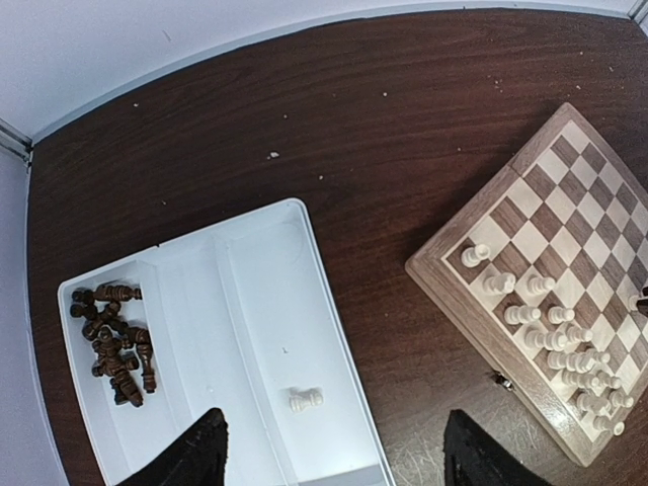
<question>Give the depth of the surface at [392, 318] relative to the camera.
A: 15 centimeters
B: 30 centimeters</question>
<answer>B</answer>
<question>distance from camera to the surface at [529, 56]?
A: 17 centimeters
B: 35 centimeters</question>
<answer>B</answer>
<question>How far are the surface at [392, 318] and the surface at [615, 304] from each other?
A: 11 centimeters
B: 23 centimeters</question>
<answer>B</answer>
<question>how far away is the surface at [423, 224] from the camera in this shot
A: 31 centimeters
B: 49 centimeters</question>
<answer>A</answer>
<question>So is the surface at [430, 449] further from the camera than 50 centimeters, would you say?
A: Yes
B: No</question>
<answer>B</answer>
